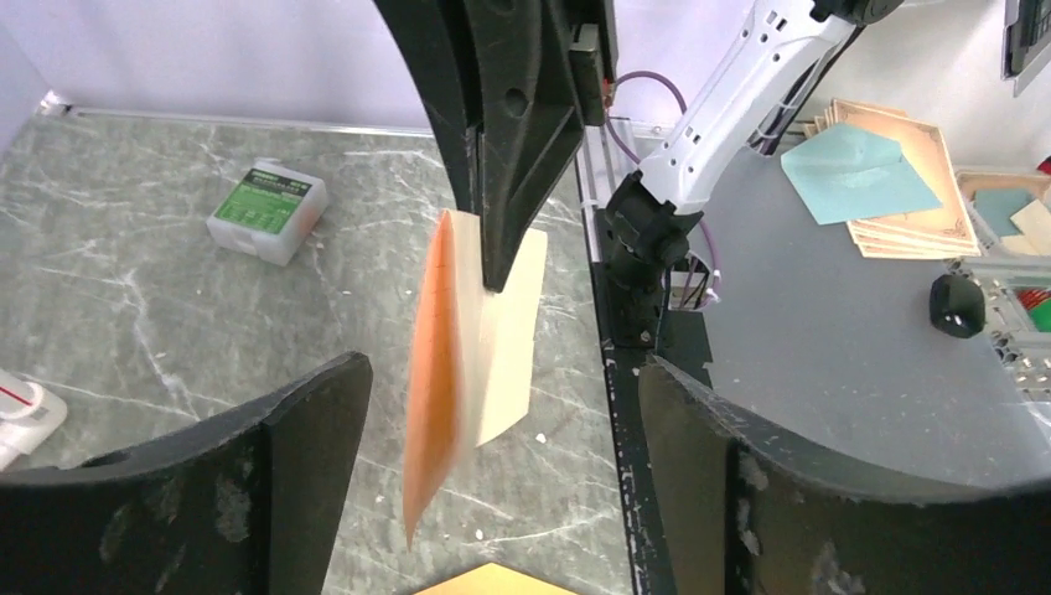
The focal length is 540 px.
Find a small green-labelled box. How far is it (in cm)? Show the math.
Position in the image: (267, 213)
Endpoints: (239, 252), (297, 172)
Apparent size = √((297 − 239)² + (252 − 172)²) = 99 px
Physical size ≈ 11.3 cm
Distance = focal length × physical size ÷ apparent size = 540 × 11.3 ÷ 99 = 61.6 cm
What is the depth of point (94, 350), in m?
0.521
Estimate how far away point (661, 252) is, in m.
0.532
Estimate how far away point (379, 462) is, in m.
0.497
